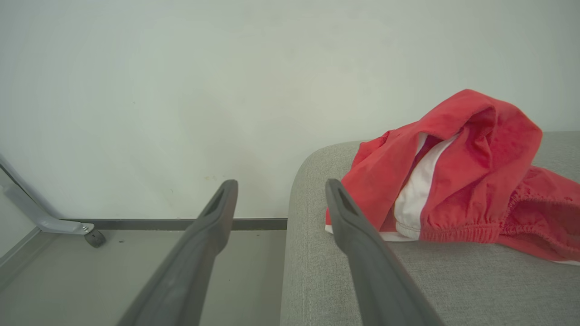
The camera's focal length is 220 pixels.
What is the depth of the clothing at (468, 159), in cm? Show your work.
Physical span ≈ 11.6 cm
Edge pixels: (458, 240), (477, 92)
Span in pixels = √((477 - 458)² + (240 - 92)²) = 149 px
Depth = focal length × physical span / span in pixels = 220 × 11.6 / 149 = 17.1 cm
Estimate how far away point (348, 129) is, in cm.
47.3
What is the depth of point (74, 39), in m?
0.405
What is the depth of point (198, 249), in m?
0.075
